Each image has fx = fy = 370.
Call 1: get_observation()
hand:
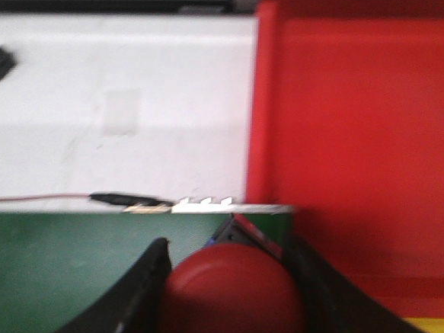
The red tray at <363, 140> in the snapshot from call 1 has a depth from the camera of 31.1 centimetres.
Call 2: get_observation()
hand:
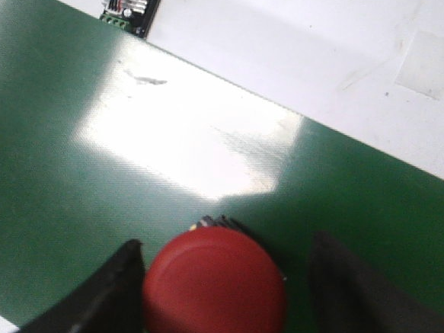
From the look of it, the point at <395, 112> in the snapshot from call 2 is 24.2 centimetres from the camera.
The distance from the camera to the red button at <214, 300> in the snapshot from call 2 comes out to 9.6 centimetres.
